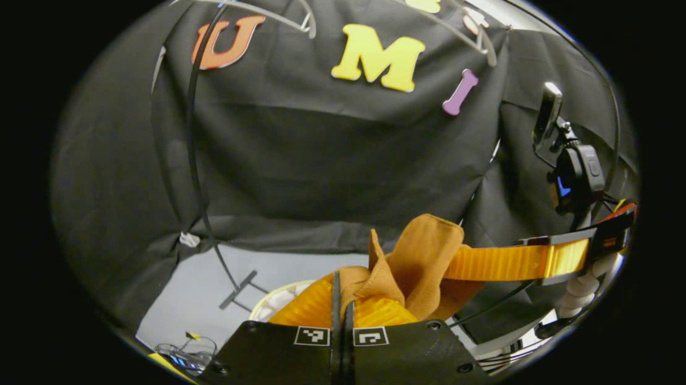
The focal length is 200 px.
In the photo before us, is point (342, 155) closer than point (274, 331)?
No

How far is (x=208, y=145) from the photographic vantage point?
2.057ft

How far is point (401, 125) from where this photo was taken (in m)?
0.71

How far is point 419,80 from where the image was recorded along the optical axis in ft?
2.03

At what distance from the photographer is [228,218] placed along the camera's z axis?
2.827 feet

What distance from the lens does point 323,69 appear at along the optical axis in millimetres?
557

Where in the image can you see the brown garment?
(414, 259)

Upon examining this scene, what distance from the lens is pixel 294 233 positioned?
0.95 m

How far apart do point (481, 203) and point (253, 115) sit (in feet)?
3.69

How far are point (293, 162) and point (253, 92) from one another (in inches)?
13.39

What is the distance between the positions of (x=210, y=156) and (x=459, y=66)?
111.5cm

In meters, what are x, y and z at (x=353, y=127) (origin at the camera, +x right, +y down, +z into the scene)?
(0.037, -0.267, 0.684)

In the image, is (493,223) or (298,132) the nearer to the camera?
(298,132)

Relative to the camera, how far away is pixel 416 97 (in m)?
0.65

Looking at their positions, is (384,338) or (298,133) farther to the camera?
(298,133)

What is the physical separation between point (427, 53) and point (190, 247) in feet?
5.01

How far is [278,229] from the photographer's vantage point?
0.93 m

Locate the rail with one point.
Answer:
(192,148)

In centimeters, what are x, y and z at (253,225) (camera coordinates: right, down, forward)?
(-44.5, 18.7, 90.5)
